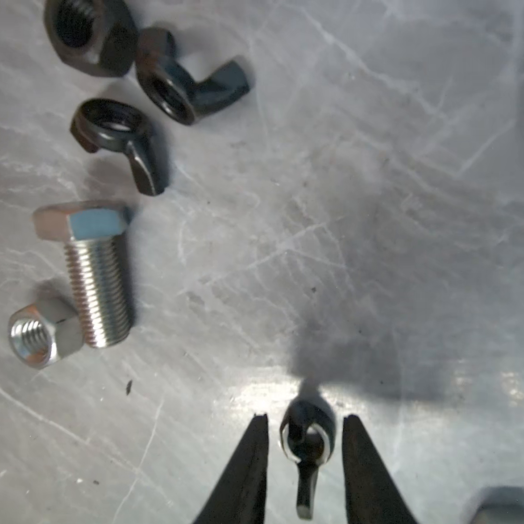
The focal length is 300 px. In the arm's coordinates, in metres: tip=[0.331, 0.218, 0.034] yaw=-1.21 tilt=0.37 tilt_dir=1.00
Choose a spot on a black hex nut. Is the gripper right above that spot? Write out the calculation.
Black hex nut: pixel (85, 32)
Going straight down, the gripper lands at: (312, 397)
Gap right in the picture ≈ -0.071 m
Gap up in the picture ≈ 0.117 m
Picture right, in the arm's axes = (cos(yaw), sin(yaw)) = (cos(-1.21), sin(-1.21)) = (0.353, -0.936)
Picture up, in the arm's axes = (-sin(yaw), cos(yaw)) = (0.936, 0.353)
Move = gap right * picture right + gap up * picture up = -0.071 * (0.353, -0.936) + 0.117 * (0.936, 0.353) = (0.084, 0.108) m
New position = tip + move = (0.331, 0.218) + (0.084, 0.108) = (0.415, 0.326) m
Distance to move = sqrt(0.084^2 + 0.108^2) = 0.137 m
Lined up (within 0.02 m)? 0.137 >= 0.02, so no
